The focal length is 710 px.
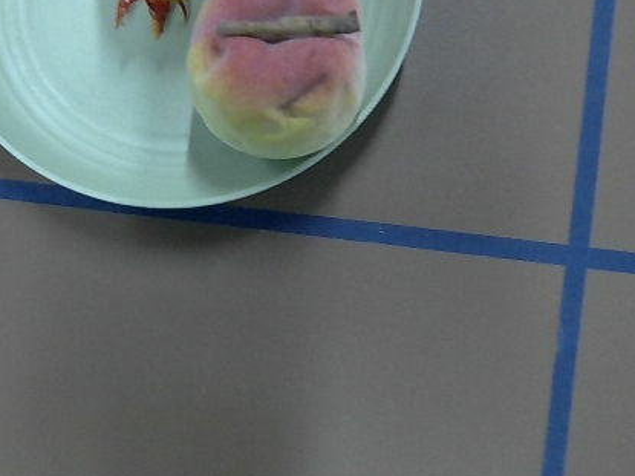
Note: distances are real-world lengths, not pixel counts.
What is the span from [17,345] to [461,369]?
0.21 metres

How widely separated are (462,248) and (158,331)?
0.15 m

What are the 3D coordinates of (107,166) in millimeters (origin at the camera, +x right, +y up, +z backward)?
(-99, 34, -326)

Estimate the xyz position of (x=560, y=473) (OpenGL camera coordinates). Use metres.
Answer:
(0.113, -0.110, -0.340)

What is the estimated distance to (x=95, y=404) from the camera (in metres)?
0.34

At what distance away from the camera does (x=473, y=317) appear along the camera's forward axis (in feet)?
1.12

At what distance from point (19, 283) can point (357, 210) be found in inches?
6.66

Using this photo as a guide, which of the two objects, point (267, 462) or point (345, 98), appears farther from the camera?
point (267, 462)

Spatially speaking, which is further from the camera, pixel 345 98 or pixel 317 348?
pixel 317 348

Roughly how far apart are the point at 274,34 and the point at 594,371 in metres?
0.22

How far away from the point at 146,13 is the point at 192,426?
203 mm

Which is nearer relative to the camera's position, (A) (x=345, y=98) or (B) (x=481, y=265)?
(A) (x=345, y=98)

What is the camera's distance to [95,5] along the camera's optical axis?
0.34m

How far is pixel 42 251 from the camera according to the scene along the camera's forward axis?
0.34 meters

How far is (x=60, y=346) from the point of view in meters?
0.34

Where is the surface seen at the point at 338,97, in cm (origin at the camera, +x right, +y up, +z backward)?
(0.8, 5.6, -28.2)

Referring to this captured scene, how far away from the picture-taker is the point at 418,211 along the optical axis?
0.34 metres

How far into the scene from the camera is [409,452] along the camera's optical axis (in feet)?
1.11

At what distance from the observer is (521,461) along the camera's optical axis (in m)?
0.34

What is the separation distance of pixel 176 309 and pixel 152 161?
7.3cm

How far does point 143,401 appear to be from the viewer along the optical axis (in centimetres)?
33.6
